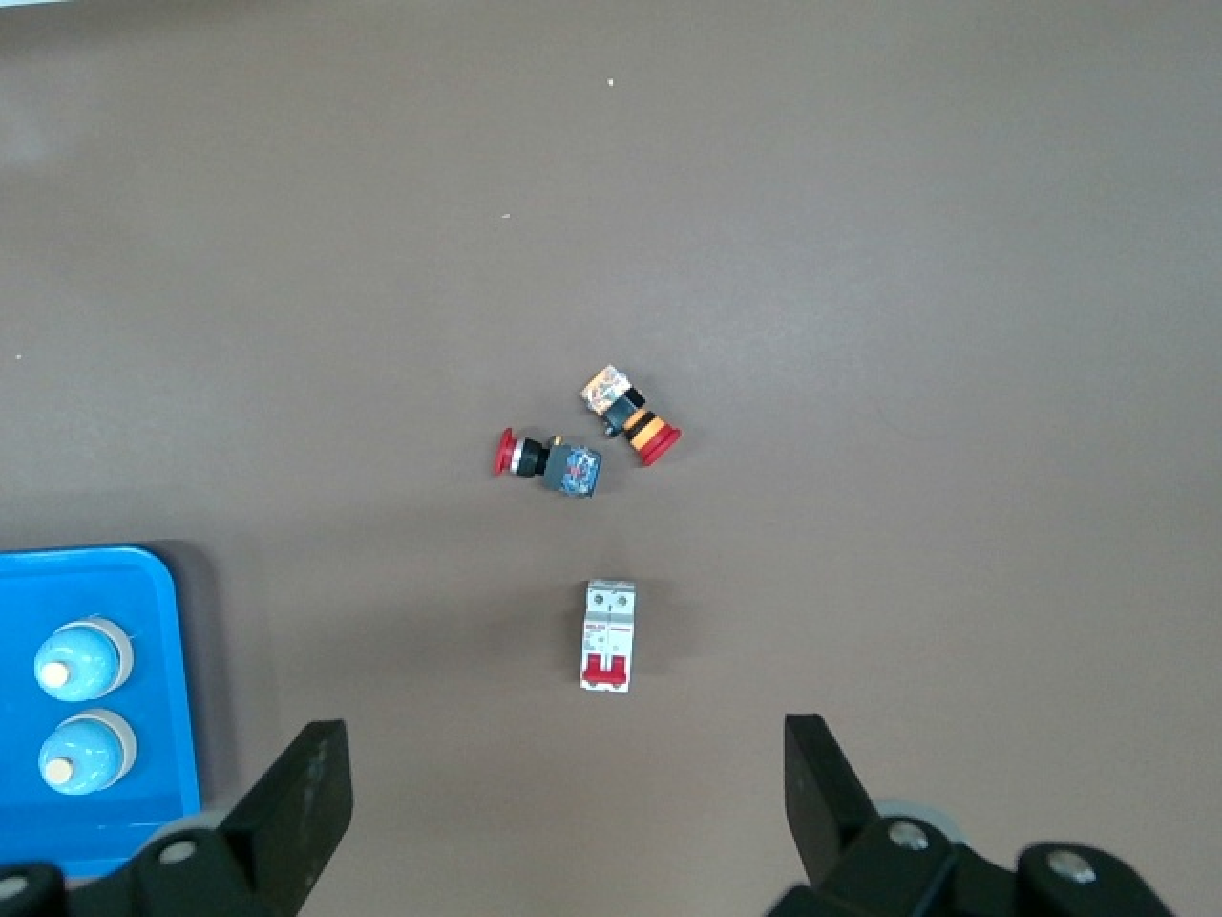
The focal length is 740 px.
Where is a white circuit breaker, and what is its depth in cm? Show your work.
Location: (608, 597)
Edge pixels: (604, 691), (611, 580)
Apparent size = √((611 - 604)² + (691 - 580)²) = 111 px
Real size ≈ 7.9 cm
Depth = focal length × real size / apparent size = 740 × 7.9 / 111 = 52.7 cm
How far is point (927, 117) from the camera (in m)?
0.55
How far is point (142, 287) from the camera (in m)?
0.57
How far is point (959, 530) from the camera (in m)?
0.58
